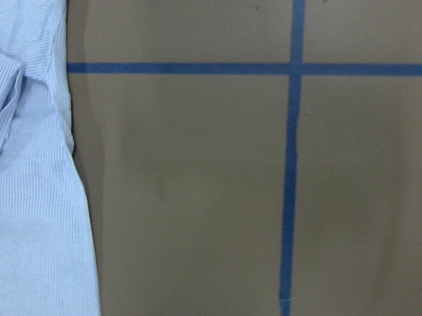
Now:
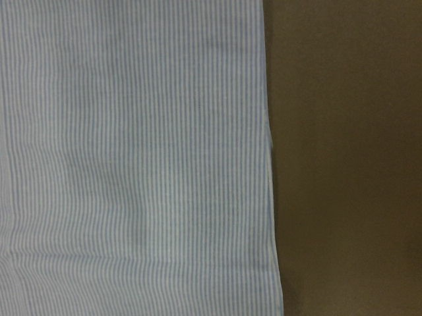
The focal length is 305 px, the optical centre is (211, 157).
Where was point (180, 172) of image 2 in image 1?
out of view
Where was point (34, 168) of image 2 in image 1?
out of view
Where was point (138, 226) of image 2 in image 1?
out of view
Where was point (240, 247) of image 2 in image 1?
out of view
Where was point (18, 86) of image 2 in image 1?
out of view
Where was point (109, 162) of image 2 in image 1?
out of view
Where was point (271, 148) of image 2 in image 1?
out of view
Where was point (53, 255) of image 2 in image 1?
out of view
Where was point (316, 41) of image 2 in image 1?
[126, 276]
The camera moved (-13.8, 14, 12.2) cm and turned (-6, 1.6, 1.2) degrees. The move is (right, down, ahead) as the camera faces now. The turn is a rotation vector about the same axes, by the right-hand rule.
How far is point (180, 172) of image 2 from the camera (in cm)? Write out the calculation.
Same point in image 1: out of view, so can't triangulate
Depth by eye: about 17.4 cm
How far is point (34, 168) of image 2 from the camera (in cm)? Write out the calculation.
Same point in image 1: out of view, so can't triangulate
Depth by eye: about 18.4 cm
